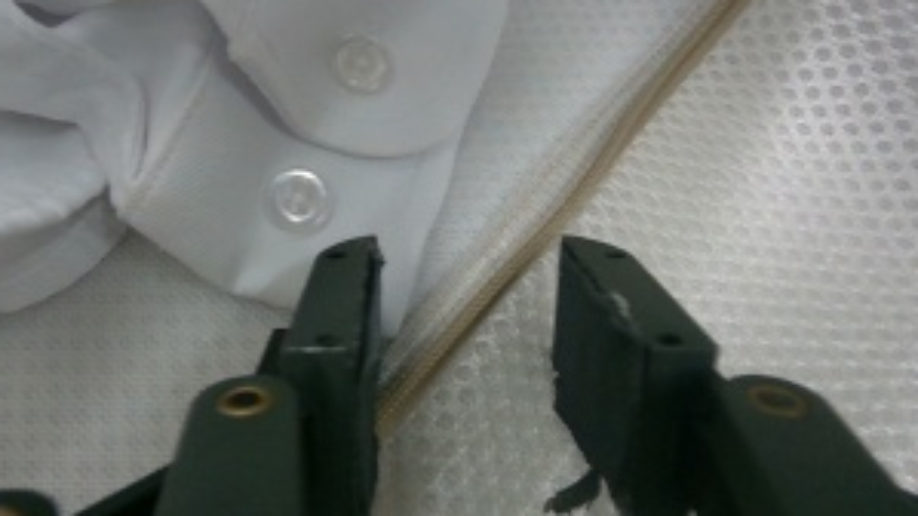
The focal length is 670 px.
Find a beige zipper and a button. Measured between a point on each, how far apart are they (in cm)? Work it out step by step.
Beige zipper: at (692, 41), depth: about 15.2 cm
Button: at (363, 69), depth: about 14.3 cm
Offset in the image plane: about 7.5 cm
Depth offset = 15.2 - 14.3 = 0.9 cm
Straight-line distance = sqrt(offset in the image plane^2 + depth offset^2) = sqrt(7.5^2 + 0.9^2) = 7.6 cm
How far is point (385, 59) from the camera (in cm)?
14.4
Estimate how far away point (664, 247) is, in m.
0.14
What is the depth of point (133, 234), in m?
0.14
